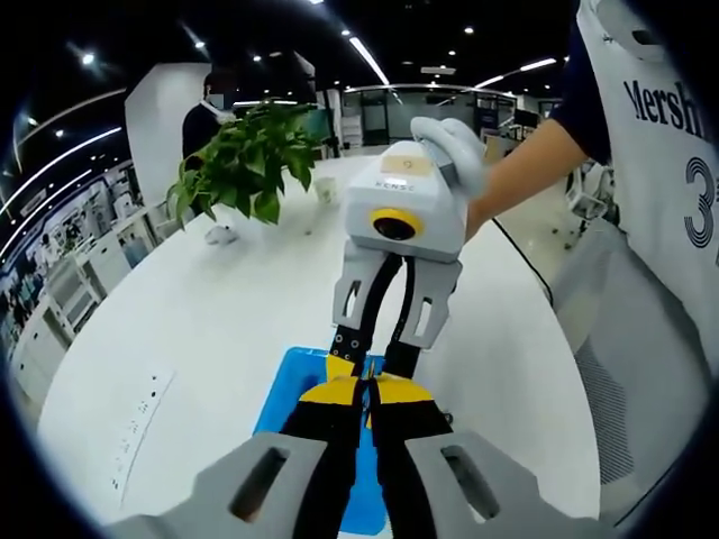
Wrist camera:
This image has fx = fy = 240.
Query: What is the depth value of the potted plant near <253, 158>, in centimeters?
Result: 37.8 centimeters
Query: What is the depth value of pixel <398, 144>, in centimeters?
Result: 12.5 centimeters
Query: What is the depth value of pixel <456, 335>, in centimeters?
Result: 28.6 centimeters
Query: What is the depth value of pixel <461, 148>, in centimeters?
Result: 10.9 centimeters
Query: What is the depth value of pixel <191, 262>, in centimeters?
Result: 53.2 centimeters
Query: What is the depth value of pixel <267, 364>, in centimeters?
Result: 27.5 centimeters
